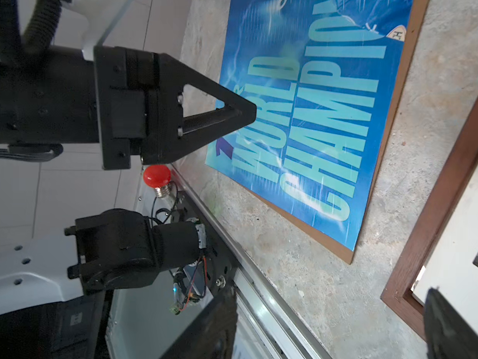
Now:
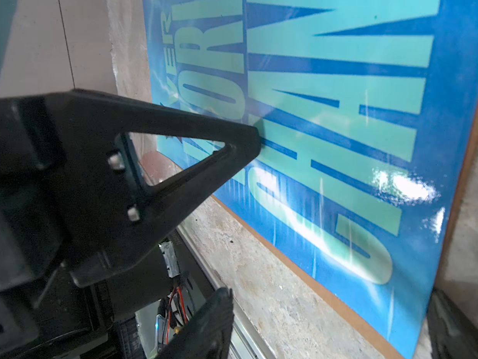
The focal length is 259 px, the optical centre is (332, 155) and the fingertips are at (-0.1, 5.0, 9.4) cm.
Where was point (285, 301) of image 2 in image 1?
[291, 248]
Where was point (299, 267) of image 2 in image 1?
[304, 222]
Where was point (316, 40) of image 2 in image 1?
[328, 119]
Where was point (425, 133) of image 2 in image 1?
[364, 158]
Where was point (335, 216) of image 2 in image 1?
[327, 193]
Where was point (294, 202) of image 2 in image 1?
[307, 189]
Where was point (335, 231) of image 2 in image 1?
[326, 200]
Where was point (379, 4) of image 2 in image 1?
[352, 113]
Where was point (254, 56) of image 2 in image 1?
[296, 120]
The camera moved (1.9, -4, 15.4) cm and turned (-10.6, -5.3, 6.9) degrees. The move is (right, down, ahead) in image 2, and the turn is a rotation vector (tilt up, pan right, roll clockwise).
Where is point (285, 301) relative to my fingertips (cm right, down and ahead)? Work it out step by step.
Same point in image 1: (291, 248)
Lens distortion: small
Without the rotation = (291, 248) rotated by (10.6, 5.3, -6.9) degrees = (325, 199)
Parallax in y = 199 − 301 = -102 px
Pixels from centre = 199 − 155 = 44 px
Depth = (focal length × move down − pixels from centre × move ahead) / parallax = (259 × (-4) − 44 × 15.4) / (-102) = (-1036 − 677.6) / (-102) = -1713.6 / (-102) = 16.8 cm
Right of the camera ≈ -3.1 cm
Down from the camera ≈ 8.7 cm
From the fingertips = (right, down, depth) − fingertips = (-3.1, 8.7, 16.8) − (-0.1, 5.0, 9.4) = (-3.0, 3.7, 7.4) cm
If I closed now, would that point be between the fingertips? no
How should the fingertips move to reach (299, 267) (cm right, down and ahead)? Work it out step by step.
Same point in image 1: (304, 222)
Lens distortion: small
Without the rotation = (304, 222) rotated by (10.6, 5.3, -6.9) degrees = (334, 174)
Parallax in y = 174 − 267 = -93 px
Pixels from centre = 174 − 155 = 19 px
Depth = (focal length × move down − pixels from centre × move ahead) / parallax = (259 × (-4) − 19 × 15.4) / (-93) = (-1036 − 292.6) / (-93) = -1328.6 / (-93) = 14.3 cm
Right of the camera ≈ -1.8 cm
Down from the camera ≈ 5.8 cm
From the fingertips = (right, down, depth) − fingertips = (-1.8, 5.8, 14.3) − (-0.1, 5.0, 9.4) = (-1.7, 0.8, 4.9) cm
If I closed now, would that point be between the fingertips? no
